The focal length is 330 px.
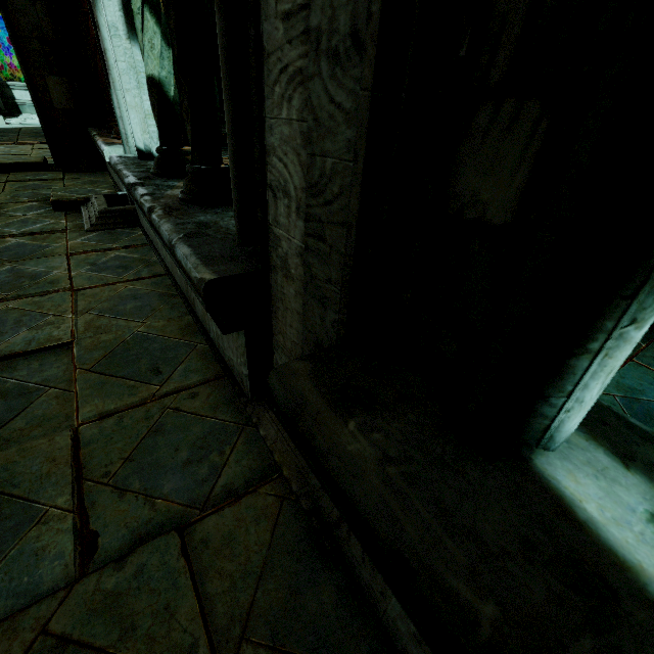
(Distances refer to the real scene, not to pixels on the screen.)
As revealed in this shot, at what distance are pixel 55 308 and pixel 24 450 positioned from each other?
136cm

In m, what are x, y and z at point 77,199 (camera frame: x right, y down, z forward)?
(-3.33, -1.69, 4.36)

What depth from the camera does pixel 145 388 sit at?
178 centimetres

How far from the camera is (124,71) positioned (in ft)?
9.96

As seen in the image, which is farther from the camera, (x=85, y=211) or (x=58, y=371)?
(x=85, y=211)

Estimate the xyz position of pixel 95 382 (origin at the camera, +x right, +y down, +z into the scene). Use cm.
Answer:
(-127, 31, 180)

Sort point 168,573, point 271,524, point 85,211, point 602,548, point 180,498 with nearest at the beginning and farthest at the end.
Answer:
point 602,548
point 168,573
point 271,524
point 180,498
point 85,211

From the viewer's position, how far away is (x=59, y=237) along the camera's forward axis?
3.56 meters

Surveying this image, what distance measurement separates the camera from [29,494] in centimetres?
127

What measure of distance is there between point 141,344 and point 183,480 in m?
1.06

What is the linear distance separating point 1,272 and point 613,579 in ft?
13.2

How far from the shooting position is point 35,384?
181 cm

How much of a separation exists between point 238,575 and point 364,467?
81cm

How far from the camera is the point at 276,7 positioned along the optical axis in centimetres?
82

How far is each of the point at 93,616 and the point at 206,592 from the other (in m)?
0.31

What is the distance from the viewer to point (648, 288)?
18.6 inches

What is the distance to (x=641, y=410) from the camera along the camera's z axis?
6.13 feet

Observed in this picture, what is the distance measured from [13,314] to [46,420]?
1.20 metres

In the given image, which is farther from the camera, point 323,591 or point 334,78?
point 323,591

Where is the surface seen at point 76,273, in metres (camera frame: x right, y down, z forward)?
(-2.21, -0.47, 2.88)

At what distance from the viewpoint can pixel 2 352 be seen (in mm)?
1967

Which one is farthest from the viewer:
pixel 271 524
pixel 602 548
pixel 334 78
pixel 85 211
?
pixel 85 211

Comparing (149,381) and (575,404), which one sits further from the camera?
(149,381)
